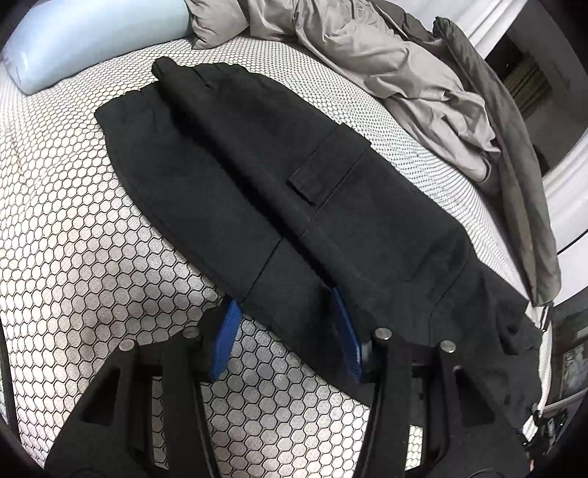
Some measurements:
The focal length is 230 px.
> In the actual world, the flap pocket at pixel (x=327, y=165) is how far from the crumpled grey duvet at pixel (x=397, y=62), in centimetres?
40.7 cm
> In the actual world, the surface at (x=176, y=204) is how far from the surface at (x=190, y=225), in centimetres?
1.8 cm
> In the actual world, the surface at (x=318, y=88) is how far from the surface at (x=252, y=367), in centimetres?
42.1 cm
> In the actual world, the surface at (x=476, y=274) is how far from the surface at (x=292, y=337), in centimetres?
20.6 cm
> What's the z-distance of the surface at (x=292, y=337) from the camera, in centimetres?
12.7 cm
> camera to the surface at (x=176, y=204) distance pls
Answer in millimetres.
135 mm
